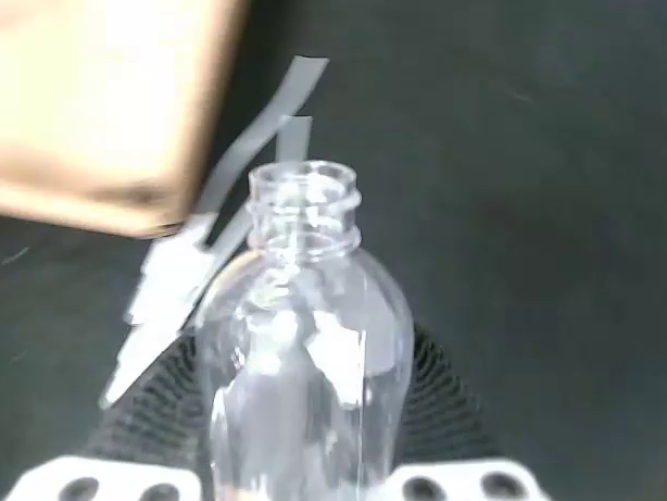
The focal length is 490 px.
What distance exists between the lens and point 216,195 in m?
0.24

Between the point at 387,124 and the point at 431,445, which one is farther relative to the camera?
the point at 387,124

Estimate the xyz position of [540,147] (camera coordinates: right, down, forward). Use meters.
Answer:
(0.107, -0.053, 0.258)

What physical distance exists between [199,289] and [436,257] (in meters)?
0.12

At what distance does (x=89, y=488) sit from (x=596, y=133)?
27.1 cm

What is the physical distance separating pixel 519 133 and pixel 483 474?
21.3 centimetres

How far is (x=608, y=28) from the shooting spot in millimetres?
253

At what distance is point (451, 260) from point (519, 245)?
1.47 inches

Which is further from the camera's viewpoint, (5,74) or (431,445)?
(5,74)

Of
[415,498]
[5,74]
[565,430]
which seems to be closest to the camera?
[415,498]

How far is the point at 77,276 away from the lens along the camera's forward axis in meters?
0.24

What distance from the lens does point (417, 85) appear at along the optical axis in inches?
9.77

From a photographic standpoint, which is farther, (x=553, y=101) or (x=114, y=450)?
(x=553, y=101)

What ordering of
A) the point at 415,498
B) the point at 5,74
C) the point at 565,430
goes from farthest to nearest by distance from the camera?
the point at 565,430, the point at 5,74, the point at 415,498

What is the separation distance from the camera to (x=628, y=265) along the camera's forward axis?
27.0 cm

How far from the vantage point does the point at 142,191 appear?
238mm

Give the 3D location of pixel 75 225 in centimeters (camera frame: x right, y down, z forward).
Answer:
(-12.7, -1.2, 24.1)

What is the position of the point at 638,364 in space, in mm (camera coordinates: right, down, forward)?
(168, 63, 277)

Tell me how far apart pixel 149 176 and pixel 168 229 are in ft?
0.09

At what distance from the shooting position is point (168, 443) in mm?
89

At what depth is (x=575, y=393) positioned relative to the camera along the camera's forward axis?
276mm

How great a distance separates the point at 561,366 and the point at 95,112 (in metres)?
0.27

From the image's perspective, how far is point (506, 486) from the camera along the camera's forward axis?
7.9 cm
